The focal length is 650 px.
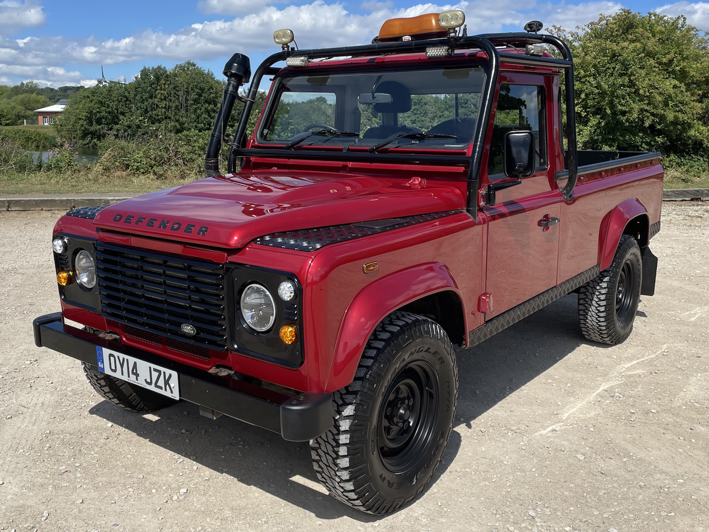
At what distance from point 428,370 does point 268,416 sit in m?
0.93

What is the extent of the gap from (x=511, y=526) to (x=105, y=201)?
965 centimetres

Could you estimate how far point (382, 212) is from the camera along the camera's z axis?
3178 mm

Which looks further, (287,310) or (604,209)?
(604,209)

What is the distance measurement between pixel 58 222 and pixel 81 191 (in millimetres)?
9494

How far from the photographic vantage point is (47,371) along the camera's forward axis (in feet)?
15.4

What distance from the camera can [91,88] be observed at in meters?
55.5

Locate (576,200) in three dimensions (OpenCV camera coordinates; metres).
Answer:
(1.53, -0.45, 4.49)

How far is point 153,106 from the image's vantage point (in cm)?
5450

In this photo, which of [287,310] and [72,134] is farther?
[72,134]

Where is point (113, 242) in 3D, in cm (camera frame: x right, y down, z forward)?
(-112, -11, 304)

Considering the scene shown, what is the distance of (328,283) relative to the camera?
8.29 feet

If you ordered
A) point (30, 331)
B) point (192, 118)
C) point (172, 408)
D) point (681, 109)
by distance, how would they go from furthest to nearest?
point (192, 118)
point (681, 109)
point (30, 331)
point (172, 408)

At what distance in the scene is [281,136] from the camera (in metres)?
4.32

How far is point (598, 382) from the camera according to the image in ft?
15.4

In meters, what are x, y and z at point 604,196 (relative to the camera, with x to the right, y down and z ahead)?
(1.88, -0.52, 4.91)

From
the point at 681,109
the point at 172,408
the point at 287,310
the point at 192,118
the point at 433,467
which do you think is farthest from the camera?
the point at 192,118

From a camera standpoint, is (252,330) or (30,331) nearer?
(252,330)

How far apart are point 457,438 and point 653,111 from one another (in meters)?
14.3

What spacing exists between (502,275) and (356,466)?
152 centimetres

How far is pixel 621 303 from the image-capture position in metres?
5.61

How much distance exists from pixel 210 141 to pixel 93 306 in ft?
5.17

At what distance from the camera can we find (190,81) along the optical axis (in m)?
53.5
